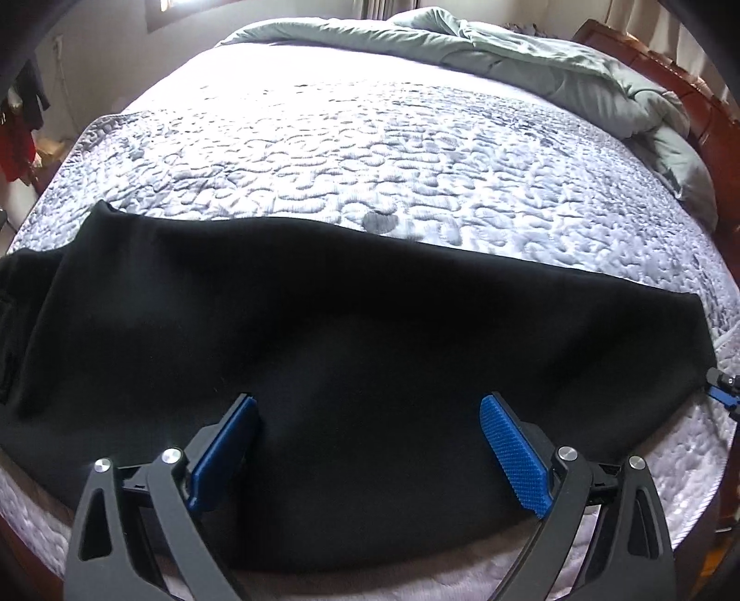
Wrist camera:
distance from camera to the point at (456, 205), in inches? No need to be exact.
8in

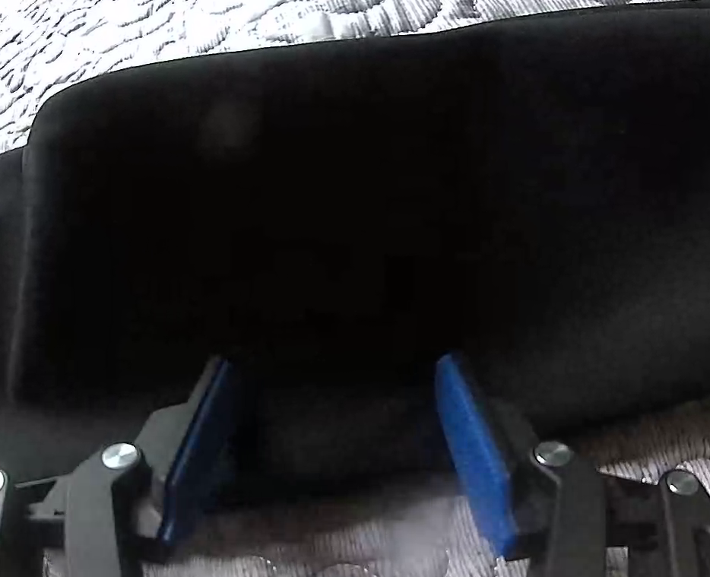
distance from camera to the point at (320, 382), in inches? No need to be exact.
5in

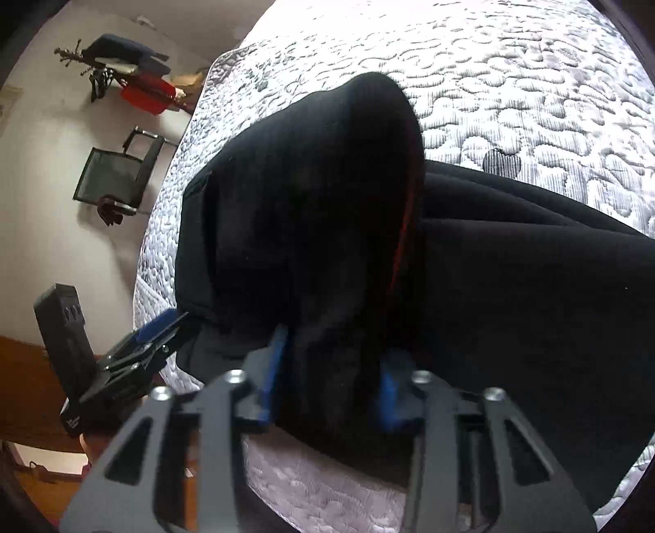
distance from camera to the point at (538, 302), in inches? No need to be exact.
3in

